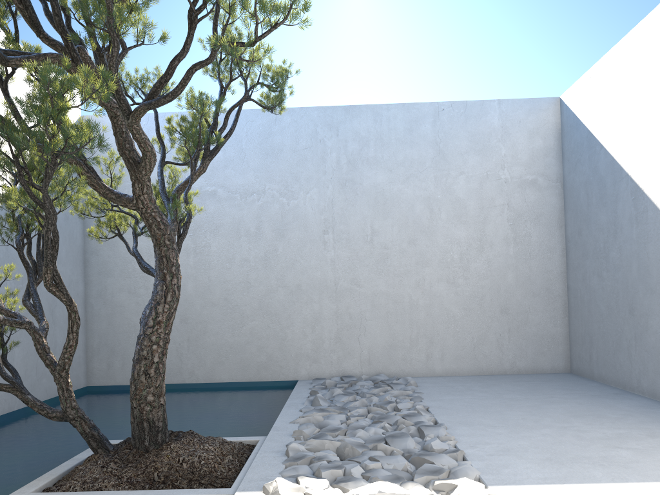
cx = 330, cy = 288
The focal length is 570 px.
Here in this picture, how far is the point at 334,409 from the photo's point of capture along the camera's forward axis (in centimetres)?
400

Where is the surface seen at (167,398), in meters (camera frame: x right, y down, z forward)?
(-1.46, 0.99, 5.14)

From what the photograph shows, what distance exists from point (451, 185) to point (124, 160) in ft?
12.2

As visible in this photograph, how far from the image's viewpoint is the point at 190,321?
5751 mm

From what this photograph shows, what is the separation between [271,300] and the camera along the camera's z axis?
5.73 m

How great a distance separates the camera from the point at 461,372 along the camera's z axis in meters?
5.67

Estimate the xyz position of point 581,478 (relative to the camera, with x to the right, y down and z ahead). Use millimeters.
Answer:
(1072, 810, 2435)

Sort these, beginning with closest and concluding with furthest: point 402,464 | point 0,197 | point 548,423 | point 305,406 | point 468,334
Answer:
point 402,464 < point 0,197 < point 548,423 < point 305,406 < point 468,334

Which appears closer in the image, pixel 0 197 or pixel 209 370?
pixel 0 197

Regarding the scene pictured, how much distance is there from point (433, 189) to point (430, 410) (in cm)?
254

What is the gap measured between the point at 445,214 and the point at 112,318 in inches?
138

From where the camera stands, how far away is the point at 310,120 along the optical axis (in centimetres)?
576

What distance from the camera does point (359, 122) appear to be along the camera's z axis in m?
5.75

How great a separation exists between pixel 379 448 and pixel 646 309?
254 centimetres

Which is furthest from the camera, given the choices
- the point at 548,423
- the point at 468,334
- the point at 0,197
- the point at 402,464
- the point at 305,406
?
the point at 468,334

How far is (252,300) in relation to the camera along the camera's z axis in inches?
226

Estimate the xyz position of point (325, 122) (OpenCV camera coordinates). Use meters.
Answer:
(-0.04, -1.68, 5.76)

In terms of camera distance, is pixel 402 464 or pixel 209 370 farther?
pixel 209 370

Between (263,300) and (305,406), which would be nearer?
(305,406)

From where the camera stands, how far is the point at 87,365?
5.77m

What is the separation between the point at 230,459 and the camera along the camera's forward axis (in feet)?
9.39

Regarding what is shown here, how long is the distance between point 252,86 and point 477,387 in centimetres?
307

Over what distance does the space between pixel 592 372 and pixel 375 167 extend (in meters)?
2.81
